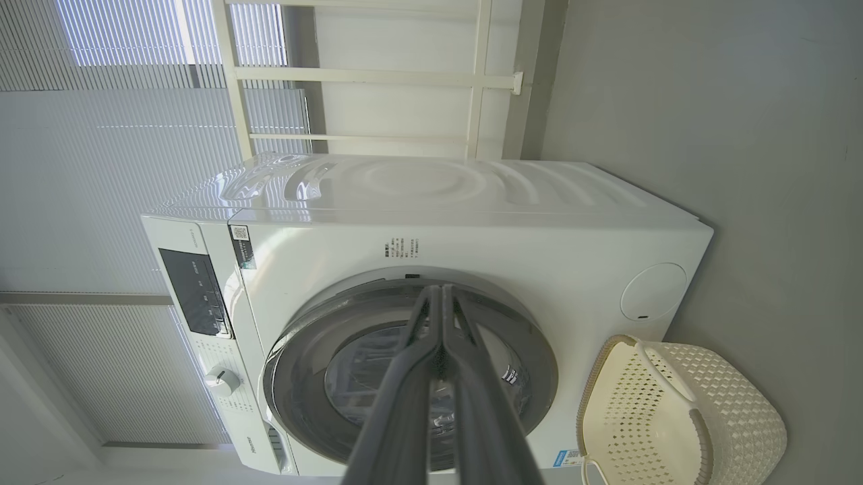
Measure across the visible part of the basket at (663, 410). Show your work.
Actual size ≈ 27.3 cm
Edges: (579, 410), (775, 410)
Apparent size = 775 − 579 = 196 px
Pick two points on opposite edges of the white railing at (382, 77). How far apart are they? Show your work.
Actual size ≈ 87.3 cm
Edges: (225, 79), (521, 77)
Apparent size = √((521 − 225)² + (79 − 77)²) = 296 px
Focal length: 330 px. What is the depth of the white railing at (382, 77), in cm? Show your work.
Depth = focal length × actual size ÷ apparent size = 330 × 87.3 ÷ 296 = 97.3 cm
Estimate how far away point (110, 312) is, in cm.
133.9
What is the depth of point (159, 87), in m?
1.00
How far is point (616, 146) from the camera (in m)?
0.72
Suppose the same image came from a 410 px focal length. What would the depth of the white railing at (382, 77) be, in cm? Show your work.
Depth = focal length × actual size ÷ apparent size = 410 × 87.3 ÷ 296 = 120.9 cm
